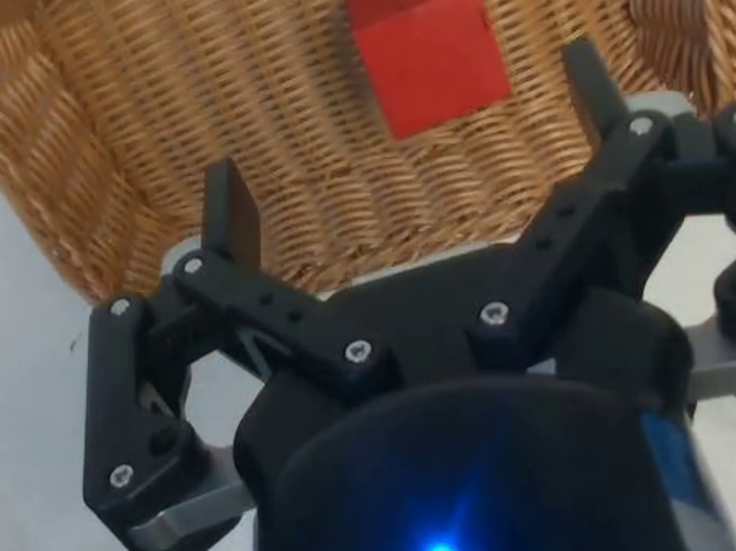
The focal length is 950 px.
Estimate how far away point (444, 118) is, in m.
0.374
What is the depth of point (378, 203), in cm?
44.3
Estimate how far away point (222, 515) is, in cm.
15.3
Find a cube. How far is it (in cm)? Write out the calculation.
Location: (427, 41)
Edges: (362, 67), (486, 18)
Apparent size = √((486 − 362)² + (67 − 18)²) = 133 px
Real size ≈ 4.8 cm
Depth = focal length × real size ÷ apparent size = 950 × 4.8 ÷ 133 = 34.3 cm
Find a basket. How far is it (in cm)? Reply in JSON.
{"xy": [18, 71], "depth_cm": 40.5}
